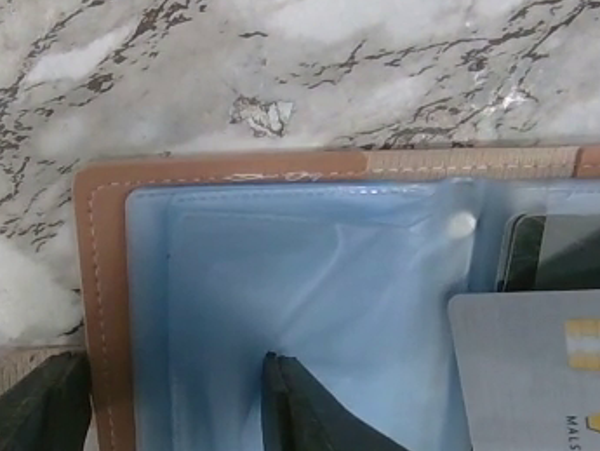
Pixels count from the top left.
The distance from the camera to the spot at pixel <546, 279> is 14.8 centimeters.
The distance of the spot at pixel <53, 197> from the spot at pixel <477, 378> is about 9.6 centimeters.
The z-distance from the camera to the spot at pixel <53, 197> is 13.2 centimeters.
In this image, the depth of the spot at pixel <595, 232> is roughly 14.5 centimeters.
